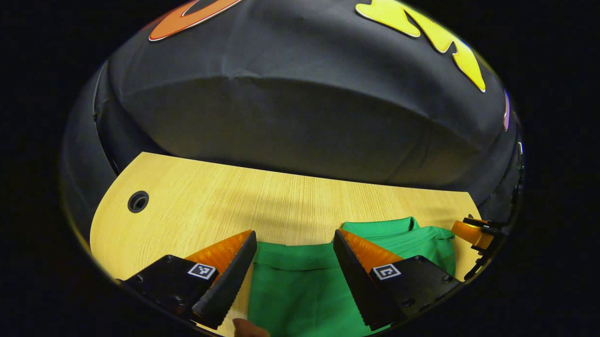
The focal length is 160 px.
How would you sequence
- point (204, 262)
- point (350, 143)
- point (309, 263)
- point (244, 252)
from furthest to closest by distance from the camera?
1. point (350, 143)
2. point (309, 263)
3. point (244, 252)
4. point (204, 262)

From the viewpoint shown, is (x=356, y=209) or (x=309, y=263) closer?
(x=309, y=263)

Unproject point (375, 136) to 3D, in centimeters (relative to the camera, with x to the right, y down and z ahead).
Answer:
(11.3, -5.5, 21.2)

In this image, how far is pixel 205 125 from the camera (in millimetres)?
212

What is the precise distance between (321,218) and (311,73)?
0.216 metres

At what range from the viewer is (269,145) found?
239 mm

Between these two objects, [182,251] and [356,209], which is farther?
[356,209]

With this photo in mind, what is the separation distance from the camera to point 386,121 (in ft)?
0.628

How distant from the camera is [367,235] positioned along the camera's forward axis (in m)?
0.186

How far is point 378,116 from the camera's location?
0.188 m

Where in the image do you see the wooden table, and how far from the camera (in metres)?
(207, 203), 0.190 metres

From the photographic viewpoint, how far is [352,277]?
0.265 feet

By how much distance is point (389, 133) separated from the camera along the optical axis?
0.671 ft

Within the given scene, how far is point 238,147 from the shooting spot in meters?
0.244

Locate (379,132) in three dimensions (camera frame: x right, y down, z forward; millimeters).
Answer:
(118, -61, 206)

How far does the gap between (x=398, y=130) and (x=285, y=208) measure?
216mm

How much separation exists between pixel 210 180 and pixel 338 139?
21.7cm

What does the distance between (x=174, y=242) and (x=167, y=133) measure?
0.754ft

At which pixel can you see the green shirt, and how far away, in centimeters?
[299,286], 12.4 centimeters
